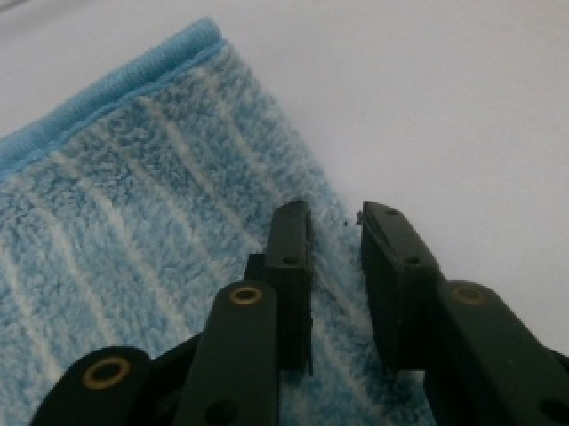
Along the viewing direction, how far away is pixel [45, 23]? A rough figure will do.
roughly 15 centimeters
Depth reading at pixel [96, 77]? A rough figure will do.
roughly 14 centimeters
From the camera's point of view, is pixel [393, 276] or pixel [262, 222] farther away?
pixel [262, 222]
